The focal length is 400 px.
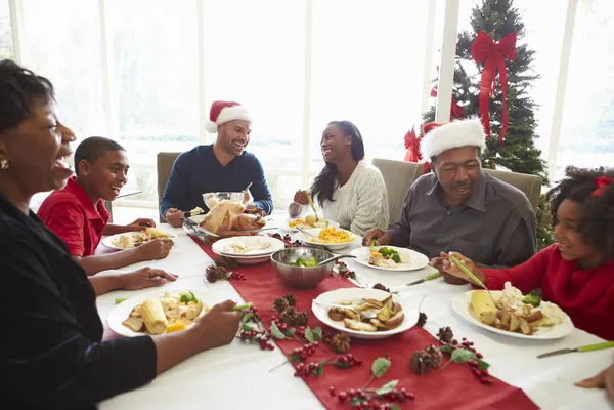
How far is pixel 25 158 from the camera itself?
0.94 m

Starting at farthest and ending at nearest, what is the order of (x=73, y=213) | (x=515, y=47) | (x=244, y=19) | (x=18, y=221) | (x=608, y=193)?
(x=244, y=19)
(x=515, y=47)
(x=73, y=213)
(x=608, y=193)
(x=18, y=221)

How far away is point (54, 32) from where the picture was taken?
21.0ft

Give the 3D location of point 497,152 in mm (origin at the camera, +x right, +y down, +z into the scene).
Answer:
(1717, -474, 3619)

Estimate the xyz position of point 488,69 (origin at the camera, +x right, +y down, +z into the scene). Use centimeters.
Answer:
(156, -117, 346)

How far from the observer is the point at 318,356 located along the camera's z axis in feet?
3.49

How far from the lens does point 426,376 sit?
98cm

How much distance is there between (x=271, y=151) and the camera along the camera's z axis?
6.24 metres

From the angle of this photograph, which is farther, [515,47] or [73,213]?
[515,47]

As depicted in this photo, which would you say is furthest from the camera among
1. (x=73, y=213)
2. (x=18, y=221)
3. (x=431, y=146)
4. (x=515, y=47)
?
(x=515, y=47)

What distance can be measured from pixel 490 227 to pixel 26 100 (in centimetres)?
189

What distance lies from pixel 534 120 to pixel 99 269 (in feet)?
12.1

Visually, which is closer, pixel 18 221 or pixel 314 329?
pixel 18 221

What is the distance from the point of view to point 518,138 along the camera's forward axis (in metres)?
3.57

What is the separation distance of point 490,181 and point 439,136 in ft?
1.14

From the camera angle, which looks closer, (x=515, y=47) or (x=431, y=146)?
(x=431, y=146)

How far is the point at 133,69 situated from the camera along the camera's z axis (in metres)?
6.36

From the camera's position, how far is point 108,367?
34.5 inches

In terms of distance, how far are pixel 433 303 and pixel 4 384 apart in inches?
47.7

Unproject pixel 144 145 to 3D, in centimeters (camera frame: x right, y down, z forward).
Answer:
(-268, -99, 665)

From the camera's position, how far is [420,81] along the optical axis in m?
5.51

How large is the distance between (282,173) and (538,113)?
3549mm

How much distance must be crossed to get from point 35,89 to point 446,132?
179cm
